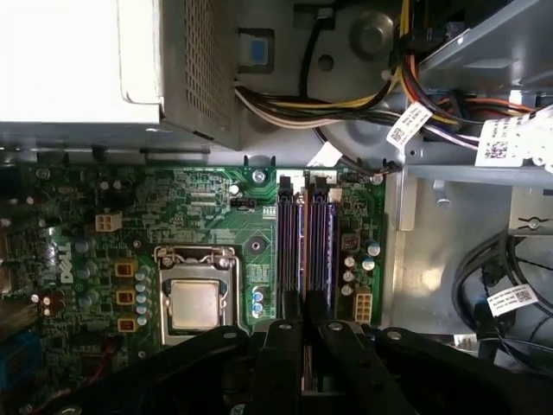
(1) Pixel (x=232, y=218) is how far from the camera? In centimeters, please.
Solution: 21.3 centimetres
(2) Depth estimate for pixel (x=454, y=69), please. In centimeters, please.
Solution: 15.7 centimetres
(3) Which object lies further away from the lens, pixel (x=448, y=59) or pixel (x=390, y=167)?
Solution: pixel (x=390, y=167)
